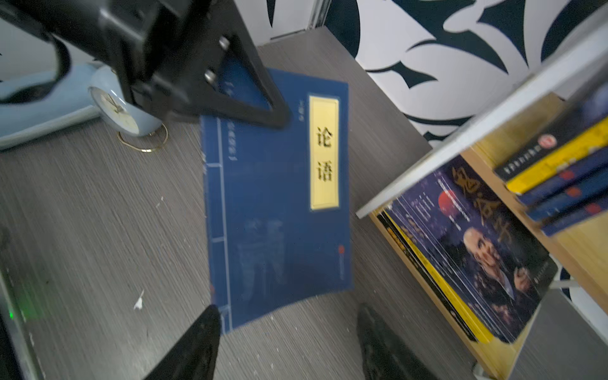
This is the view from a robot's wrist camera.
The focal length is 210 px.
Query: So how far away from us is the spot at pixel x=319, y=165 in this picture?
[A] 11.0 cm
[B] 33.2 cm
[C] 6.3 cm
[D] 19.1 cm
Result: D
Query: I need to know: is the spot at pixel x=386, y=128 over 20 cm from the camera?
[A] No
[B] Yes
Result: B
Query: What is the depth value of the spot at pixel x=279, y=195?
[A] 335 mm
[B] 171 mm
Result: B
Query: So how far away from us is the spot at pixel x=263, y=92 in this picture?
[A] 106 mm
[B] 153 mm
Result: B
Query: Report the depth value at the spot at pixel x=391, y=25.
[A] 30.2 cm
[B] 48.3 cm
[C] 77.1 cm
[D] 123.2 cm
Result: B
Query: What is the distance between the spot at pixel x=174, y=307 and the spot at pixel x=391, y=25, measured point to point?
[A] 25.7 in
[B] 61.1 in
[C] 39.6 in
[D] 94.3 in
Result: A
